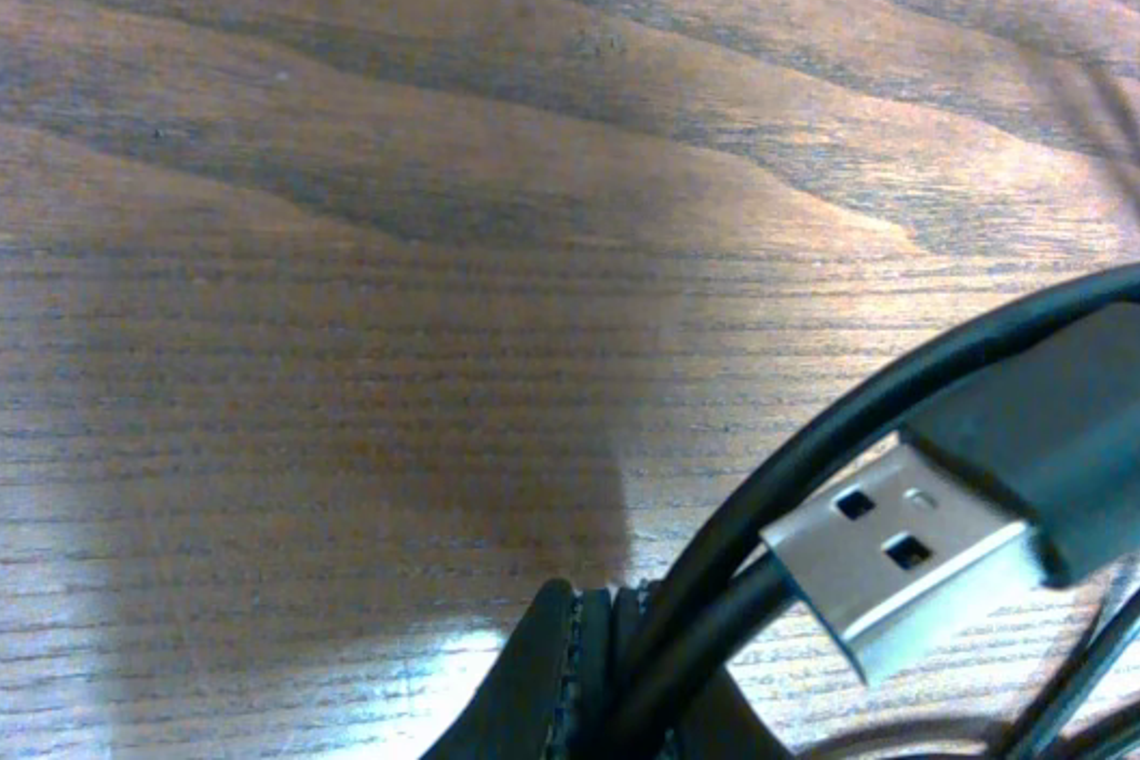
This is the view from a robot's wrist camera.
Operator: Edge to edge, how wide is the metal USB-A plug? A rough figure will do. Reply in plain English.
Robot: It measures about 19 mm.
